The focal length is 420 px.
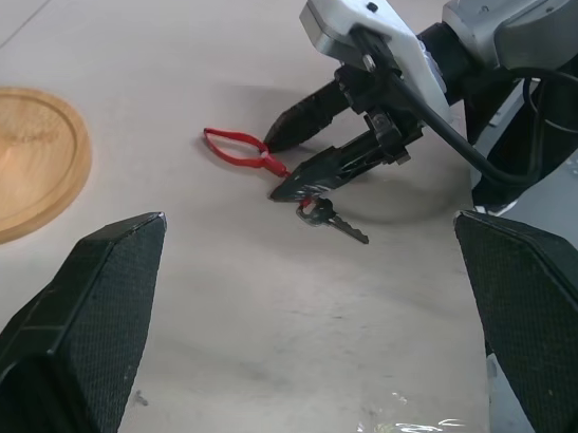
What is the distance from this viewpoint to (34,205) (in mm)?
246

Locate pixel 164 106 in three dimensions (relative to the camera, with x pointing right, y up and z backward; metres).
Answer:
(-0.098, 0.087, -0.322)

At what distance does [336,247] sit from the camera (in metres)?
0.268

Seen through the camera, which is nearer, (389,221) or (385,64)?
(385,64)

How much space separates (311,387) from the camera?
220mm

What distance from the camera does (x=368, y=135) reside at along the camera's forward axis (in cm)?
25.0

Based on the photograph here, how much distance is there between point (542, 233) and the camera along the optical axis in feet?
0.258

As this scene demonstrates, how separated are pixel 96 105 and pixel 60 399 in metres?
0.304

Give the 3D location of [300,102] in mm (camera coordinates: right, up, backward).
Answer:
(8, 80, -290)

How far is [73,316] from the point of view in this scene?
0.196 feet

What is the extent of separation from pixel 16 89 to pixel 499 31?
0.321 meters

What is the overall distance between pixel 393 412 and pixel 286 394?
0.184 feet

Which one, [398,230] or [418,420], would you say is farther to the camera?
[398,230]

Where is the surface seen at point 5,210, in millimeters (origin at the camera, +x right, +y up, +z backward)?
(-171, 3, -243)

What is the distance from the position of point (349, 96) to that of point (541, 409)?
0.695 feet

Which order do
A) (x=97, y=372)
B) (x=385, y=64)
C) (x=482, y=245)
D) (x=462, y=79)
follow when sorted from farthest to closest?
(x=462, y=79), (x=385, y=64), (x=482, y=245), (x=97, y=372)

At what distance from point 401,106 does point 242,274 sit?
12.9cm

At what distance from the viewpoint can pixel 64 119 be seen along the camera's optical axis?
28.9 cm

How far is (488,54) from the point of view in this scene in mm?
232

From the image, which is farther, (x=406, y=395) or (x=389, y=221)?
(x=389, y=221)

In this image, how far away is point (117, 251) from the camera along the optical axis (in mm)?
74

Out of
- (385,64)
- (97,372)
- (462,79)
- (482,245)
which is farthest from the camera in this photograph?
(462,79)

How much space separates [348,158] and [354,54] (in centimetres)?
6.2
